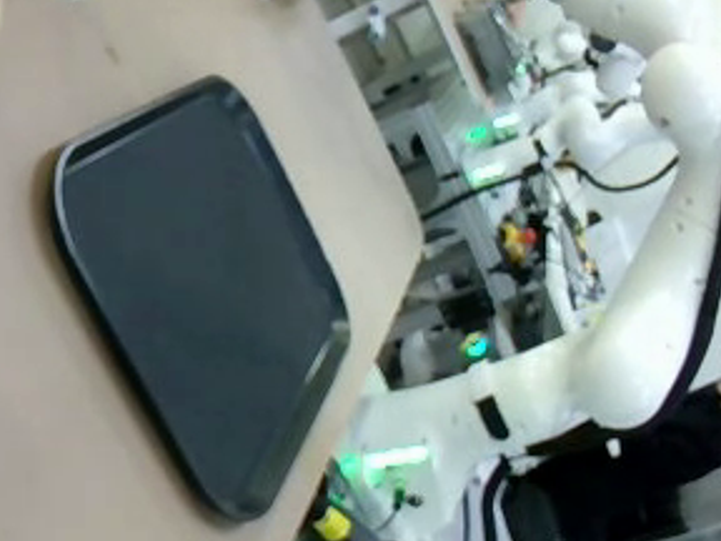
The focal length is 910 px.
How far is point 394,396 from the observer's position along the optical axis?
113.9 cm

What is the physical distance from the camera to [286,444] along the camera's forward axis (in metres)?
0.641

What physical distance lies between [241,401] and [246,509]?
86 mm

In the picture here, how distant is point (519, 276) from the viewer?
8.773 feet

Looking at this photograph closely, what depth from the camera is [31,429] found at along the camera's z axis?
16.65 inches

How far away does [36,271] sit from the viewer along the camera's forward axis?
467 millimetres

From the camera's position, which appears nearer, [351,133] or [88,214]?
[88,214]

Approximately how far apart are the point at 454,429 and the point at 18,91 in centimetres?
71.7

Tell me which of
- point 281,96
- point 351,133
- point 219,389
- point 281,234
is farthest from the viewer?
point 351,133

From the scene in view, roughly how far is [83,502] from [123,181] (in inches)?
8.87

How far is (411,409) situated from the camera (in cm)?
110.8

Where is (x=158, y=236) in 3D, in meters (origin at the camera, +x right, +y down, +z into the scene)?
(-0.133, -0.022, 0.595)

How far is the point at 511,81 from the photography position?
8.529 feet

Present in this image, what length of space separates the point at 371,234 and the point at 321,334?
25.1cm

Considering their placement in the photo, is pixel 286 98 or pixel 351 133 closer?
pixel 286 98

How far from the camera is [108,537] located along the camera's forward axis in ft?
1.473

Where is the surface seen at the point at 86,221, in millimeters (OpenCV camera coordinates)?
(-161, -29, 523)

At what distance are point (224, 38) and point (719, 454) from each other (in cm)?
268.1

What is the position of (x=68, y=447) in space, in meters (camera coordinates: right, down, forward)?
(-0.148, 0.091, 0.446)

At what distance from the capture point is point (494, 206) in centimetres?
256.1

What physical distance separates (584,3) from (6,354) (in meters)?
0.808

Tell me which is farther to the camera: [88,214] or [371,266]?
[371,266]

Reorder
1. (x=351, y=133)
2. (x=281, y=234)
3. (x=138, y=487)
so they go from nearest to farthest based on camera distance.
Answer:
(x=138, y=487), (x=281, y=234), (x=351, y=133)
